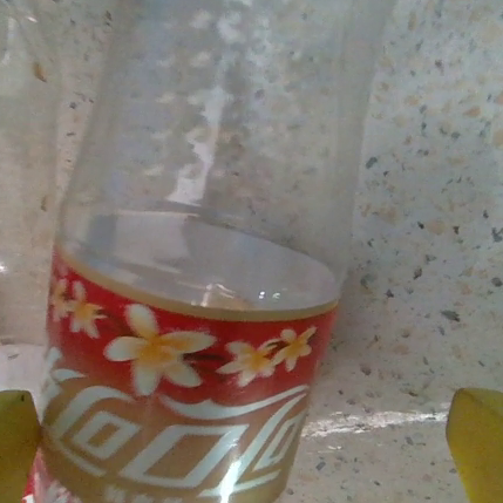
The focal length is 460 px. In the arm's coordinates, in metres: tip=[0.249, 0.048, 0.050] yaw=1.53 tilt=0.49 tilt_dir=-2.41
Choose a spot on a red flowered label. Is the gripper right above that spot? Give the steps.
Red flowered label: pixel (198, 402)
Where the gripper would land: (241, 413)
Offset right in the picture ≈ -0.002 m
Offset up in the picture ≈ 0.009 m
Picture right, in the arm's axes = (cos(yaw), sin(yaw)) = (cos(1.53), sin(1.53)) = (0.041, 0.999)
Picture up, in the arm's axes = (-sin(yaw), cos(yaw)) = (-0.999, 0.041)
Move = offset right · picture right + offset up · picture up = -0.002 · (0.041, 0.999) + 0.009 · (-0.999, 0.041) = (-0.009, -0.002) m
Target = tip + move = (0.249, 0.048) + (-0.009, -0.002) = (0.240, 0.046) m
Length of the move = √((-0.009)² + (-0.002)²) = 0.009 m
Lined up (within 0.02 m)? 0.009 < 0.02, so yes
